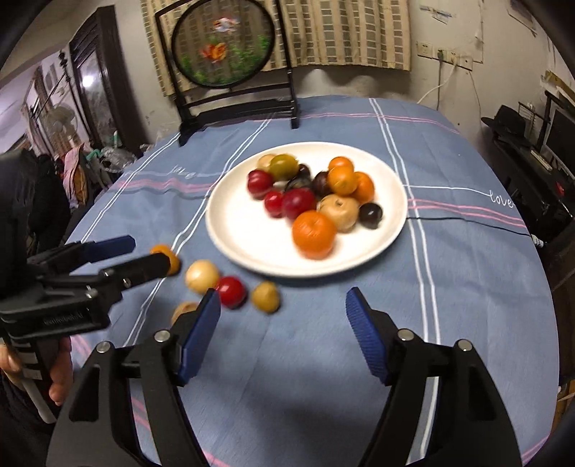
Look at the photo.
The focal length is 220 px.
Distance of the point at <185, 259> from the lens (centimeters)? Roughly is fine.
Roughly 26 cm.
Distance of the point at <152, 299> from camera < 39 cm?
Yep.
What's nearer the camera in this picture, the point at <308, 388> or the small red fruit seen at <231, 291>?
The point at <308, 388>.
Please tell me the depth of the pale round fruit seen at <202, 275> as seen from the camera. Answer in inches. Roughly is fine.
Roughly 8 in.
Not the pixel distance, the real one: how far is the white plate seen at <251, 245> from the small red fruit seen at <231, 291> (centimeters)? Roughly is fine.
Roughly 7 cm.
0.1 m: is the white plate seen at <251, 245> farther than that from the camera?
Yep.
